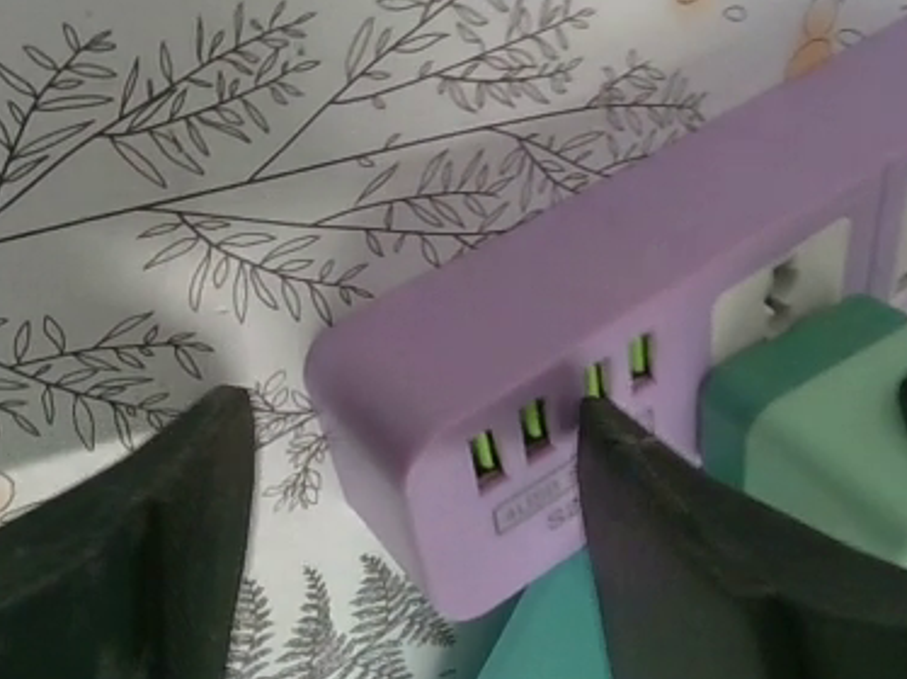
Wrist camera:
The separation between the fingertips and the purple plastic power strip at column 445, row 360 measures 11 mm.
